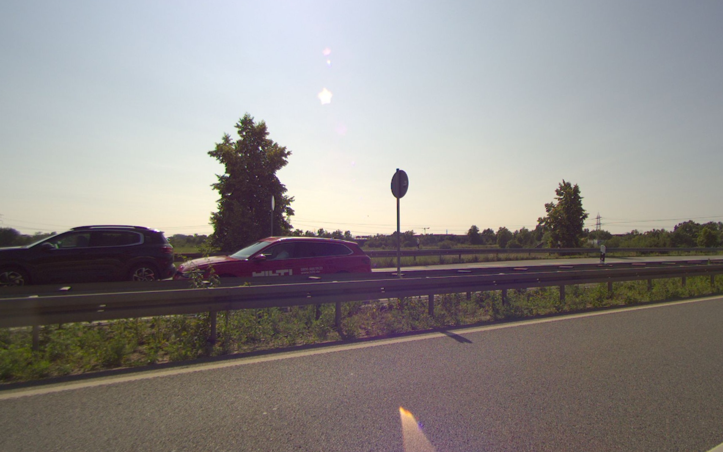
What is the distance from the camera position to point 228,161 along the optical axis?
20.6m

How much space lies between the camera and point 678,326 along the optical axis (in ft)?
22.5

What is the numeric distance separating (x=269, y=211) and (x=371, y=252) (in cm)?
1125

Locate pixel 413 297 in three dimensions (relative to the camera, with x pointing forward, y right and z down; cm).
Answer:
(933, 117, 155)

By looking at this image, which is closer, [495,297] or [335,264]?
[495,297]

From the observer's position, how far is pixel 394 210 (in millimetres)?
9031

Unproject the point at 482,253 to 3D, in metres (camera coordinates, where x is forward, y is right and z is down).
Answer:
(25.79, 7.55, 1.63)

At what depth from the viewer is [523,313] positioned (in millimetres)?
7589

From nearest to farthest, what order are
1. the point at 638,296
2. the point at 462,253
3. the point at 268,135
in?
the point at 638,296, the point at 268,135, the point at 462,253

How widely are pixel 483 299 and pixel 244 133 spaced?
54.7 ft

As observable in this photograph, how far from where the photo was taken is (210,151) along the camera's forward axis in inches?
806

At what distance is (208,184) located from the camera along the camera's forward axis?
21741mm

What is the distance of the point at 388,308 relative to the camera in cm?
781

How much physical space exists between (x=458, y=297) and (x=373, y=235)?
313cm

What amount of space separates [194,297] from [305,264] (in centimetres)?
448

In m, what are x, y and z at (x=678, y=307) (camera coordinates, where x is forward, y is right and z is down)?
(8.66, 6.68, 1.64)

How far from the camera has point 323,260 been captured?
402 inches

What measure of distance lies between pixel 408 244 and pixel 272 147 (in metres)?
12.1

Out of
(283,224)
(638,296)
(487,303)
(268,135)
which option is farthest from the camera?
(268,135)

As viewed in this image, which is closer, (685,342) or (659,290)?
(685,342)

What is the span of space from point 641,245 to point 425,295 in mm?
38805

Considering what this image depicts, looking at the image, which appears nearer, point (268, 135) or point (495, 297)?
point (495, 297)

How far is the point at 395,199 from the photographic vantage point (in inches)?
358
